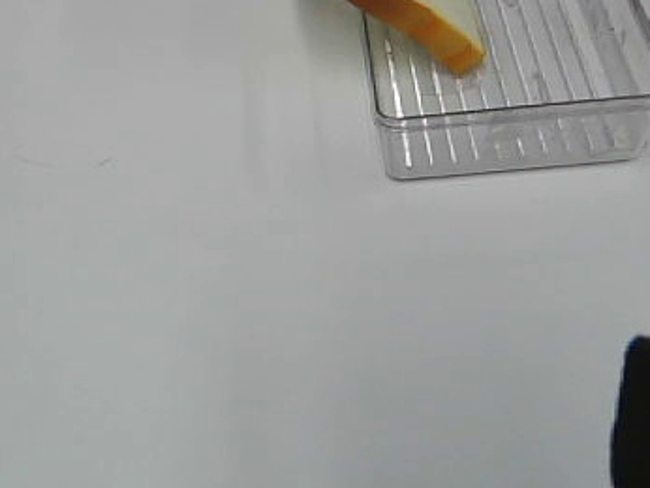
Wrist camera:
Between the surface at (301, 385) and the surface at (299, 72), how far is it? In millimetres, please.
185 millimetres
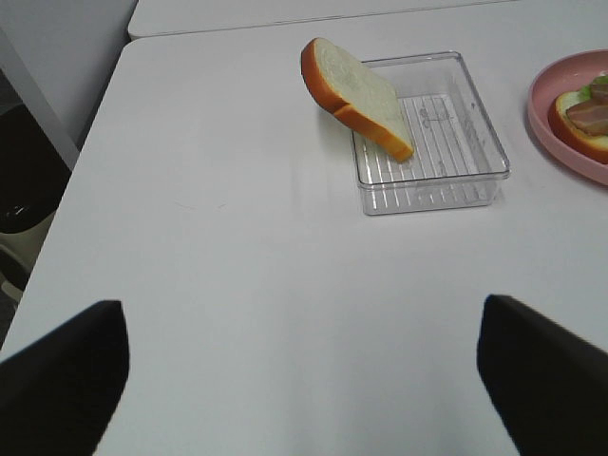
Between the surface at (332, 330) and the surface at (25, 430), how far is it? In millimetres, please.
311 millimetres
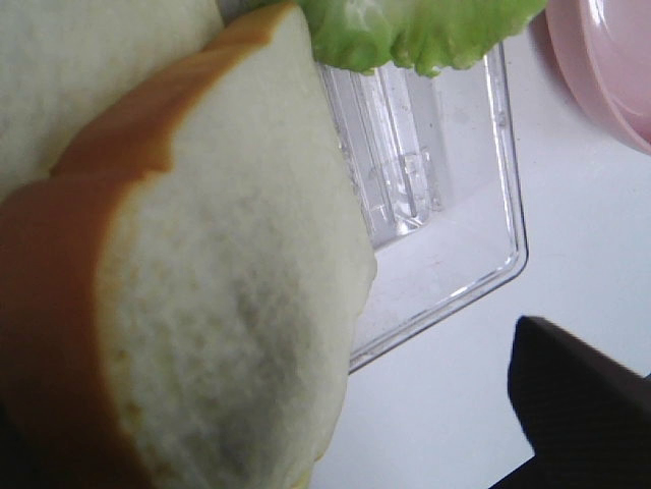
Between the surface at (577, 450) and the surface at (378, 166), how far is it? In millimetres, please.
136 millimetres
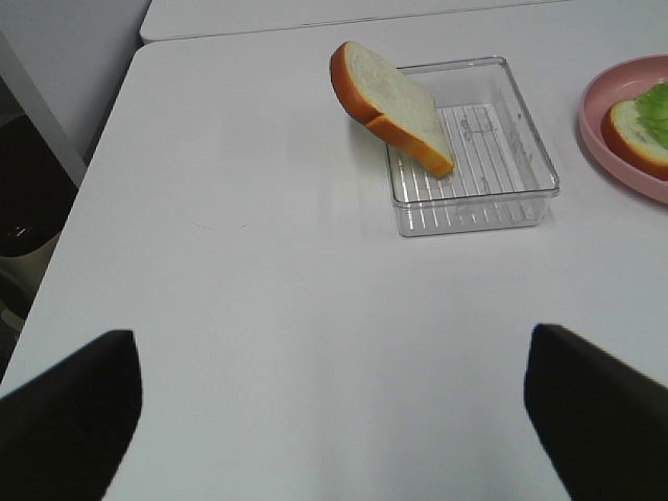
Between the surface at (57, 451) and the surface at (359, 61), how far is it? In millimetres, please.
416 millimetres
